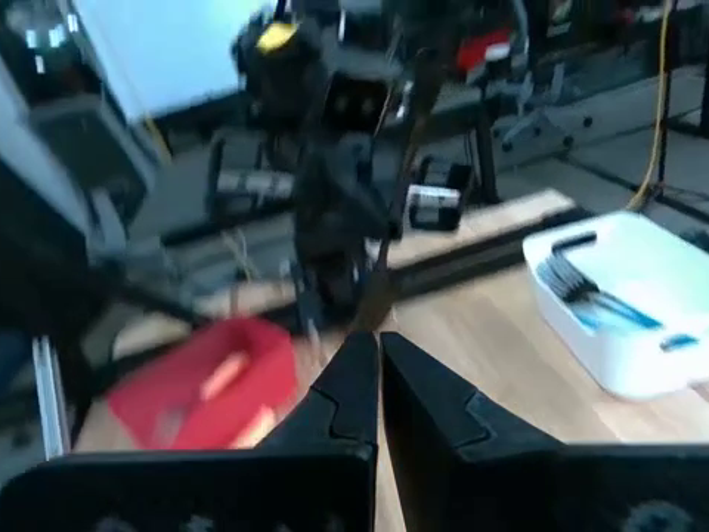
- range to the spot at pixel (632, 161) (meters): 2.89
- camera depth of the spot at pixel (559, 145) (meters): 3.31
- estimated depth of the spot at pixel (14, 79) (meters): 2.95
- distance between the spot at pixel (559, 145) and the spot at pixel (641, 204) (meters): 1.03
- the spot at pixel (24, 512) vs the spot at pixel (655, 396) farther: spot at pixel (655, 396)
